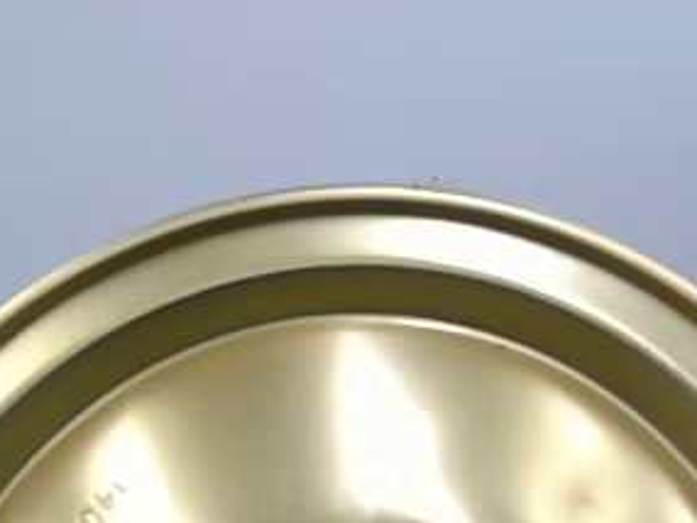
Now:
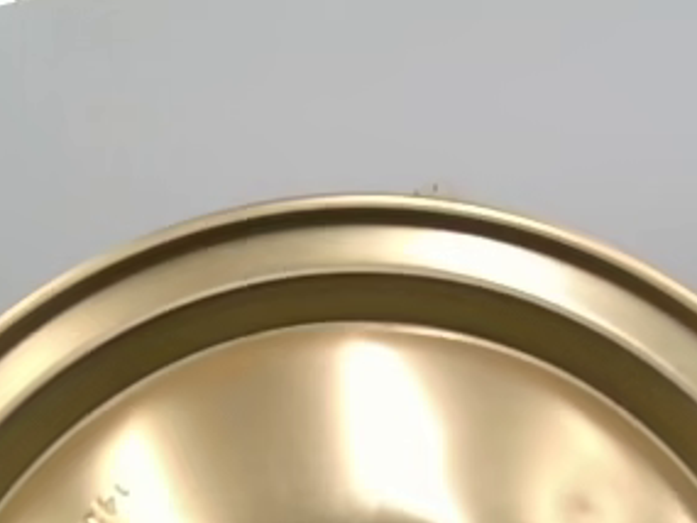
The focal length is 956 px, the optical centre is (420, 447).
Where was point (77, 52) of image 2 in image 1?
out of view
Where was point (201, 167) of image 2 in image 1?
out of view
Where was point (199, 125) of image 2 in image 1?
out of view
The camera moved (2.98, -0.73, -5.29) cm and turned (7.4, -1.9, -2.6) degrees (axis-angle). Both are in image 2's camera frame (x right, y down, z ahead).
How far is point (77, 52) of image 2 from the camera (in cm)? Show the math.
Match in image 1: out of view, so can't triangulate
Estimated depth ≈ 50.6 cm
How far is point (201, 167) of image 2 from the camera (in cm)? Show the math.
Match in image 1: out of view, so can't triangulate
Estimated depth ≈ 51.4 cm
